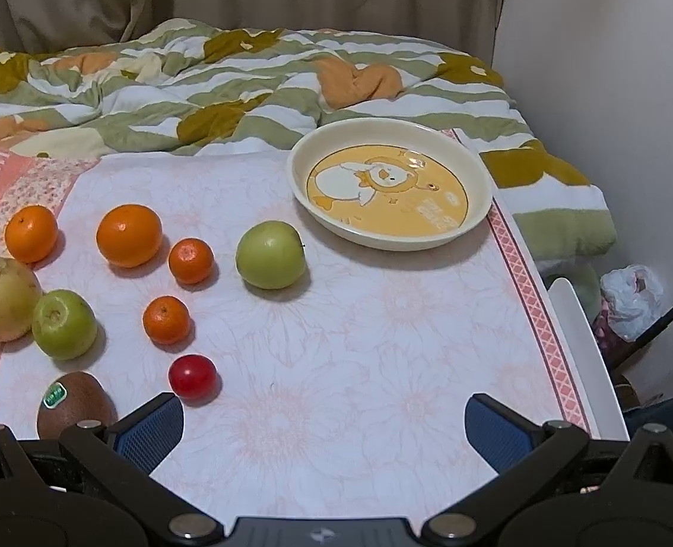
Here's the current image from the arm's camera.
Say which is nearer to the lens: the surface at (421, 192) or the floral tablecloth at (374, 342).
A. the floral tablecloth at (374, 342)
B. the surface at (421, 192)
A
What distance separates the floral tablecloth at (374, 342) from the surface at (612, 29)?
A. 0.429 m
B. 0.923 m
B
depth of the surface at (314, 84)
A. 0.900 m
B. 0.501 m
A
Tell me the distance from the camera to the surface at (612, 29).
A. 0.358 m
B. 2.986 m
C. 0.726 m
D. 1.473 m
C
What is the distance between the camera and the surface at (114, 307)?
A. 0.225 m
B. 0.336 m
B
What's the distance from my viewpoint to the surface at (173, 365)?
A. 0.282 m
B. 1.686 m
C. 0.511 m
D. 0.929 m
A
